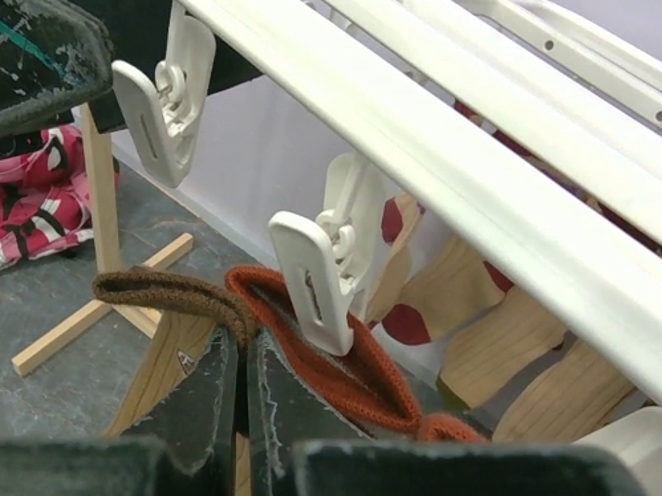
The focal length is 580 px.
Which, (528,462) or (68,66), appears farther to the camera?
(68,66)

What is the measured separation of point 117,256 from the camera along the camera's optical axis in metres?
0.613

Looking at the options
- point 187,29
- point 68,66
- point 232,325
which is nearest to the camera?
point 68,66

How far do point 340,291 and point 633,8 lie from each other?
1.383ft

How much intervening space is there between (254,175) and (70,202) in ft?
0.757

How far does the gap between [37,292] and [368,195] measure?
63.3 centimetres

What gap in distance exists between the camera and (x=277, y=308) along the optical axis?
0.525 feet

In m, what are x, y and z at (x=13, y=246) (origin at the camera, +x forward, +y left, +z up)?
(0.645, 0.382, 0.003)

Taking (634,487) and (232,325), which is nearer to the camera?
(634,487)

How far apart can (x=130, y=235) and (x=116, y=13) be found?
23.63 inches

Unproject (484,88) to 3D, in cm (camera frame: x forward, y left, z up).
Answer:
(18.5, -4.6, 4.9)

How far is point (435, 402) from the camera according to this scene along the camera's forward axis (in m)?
0.685

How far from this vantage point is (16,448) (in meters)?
0.031

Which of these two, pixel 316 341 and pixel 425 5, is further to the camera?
pixel 425 5

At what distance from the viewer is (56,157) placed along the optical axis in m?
0.675

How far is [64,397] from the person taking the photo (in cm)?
57.2

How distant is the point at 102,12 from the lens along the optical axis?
7.20 inches

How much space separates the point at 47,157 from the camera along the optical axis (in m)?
0.664

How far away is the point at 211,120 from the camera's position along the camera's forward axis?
0.725m

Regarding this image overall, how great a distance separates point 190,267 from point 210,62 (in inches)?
23.39

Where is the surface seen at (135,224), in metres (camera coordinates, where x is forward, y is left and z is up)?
(0.759, 0.268, 0.032)

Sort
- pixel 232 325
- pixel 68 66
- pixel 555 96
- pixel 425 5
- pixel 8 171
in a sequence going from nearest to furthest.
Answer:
pixel 68 66 → pixel 232 325 → pixel 555 96 → pixel 425 5 → pixel 8 171

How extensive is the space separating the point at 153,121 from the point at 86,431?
496mm
